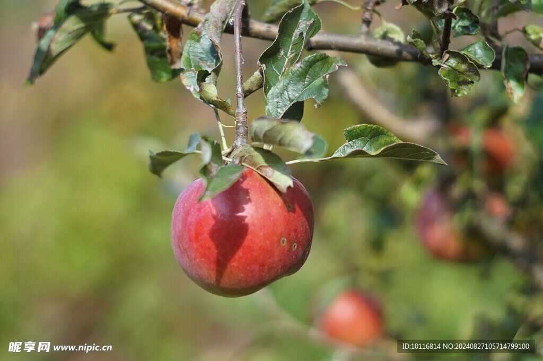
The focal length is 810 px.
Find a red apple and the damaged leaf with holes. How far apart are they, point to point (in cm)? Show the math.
Red apple: at (242, 234), depth ≈ 42.7 cm
Damaged leaf with holes: at (457, 72), depth ≈ 46.3 cm
Gap in the image plane ≈ 15.2 cm
Depth gap = 46.3 - 42.7 = 3.6 cm
Total distance = √(gap in the image plane² + depth gap²) = √(15.2² + 3.6²) = 15.6 cm
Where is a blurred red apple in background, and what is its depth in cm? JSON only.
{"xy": [445, 231], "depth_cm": 85.2}
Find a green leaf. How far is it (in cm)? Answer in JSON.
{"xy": [378, 146], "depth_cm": 42.3}
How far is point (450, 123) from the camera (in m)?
0.85
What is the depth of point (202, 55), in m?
0.46
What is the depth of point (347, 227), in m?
0.98
